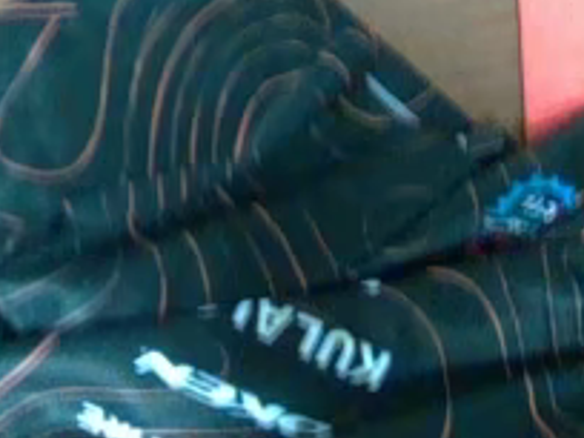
What is the distance between the surface at (x=196, y=422) and the surface at (x=336, y=133), measured point to point (cm)? Answer: about 11.7 centimeters
How far does the surface at (x=562, y=101) lie from the point of view of this shot (cm)? Answer: about 36.8 centimeters
Find the distance between the surface at (x=24, y=133) and the surface at (x=253, y=373). (in cm) Answer: about 11.7 centimeters
The surface at (x=336, y=133) and the surface at (x=196, y=422): which one is nearer to the camera? Answer: the surface at (x=196, y=422)
What distance is the surface at (x=273, y=127) from the camera at (cm)? Answer: about 33.9 centimeters
What depth does the camera see the surface at (x=24, y=133) at (cm)? Answer: about 32.6 centimeters
what is distance of the surface at (x=253, y=373) to the camera
(in cm) Answer: about 30.0 centimeters
